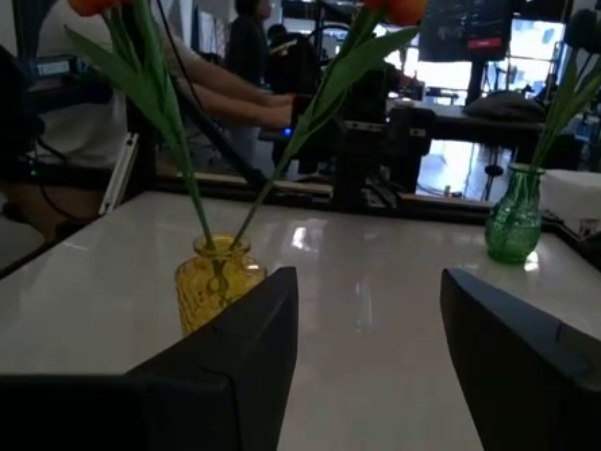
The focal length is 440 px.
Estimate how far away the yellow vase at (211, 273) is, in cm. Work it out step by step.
True size ~ 6.9 cm
Endpoints: (178, 299), (249, 245)
Apparent size = sqrt((249 - 178)**2 + (299 - 245)**2) = 89 px
Depth = focal length * true size / apparent size = 440 * 6.9 / 89 = 34.1 cm
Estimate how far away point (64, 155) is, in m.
0.837
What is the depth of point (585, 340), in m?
0.069
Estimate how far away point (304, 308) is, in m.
0.451
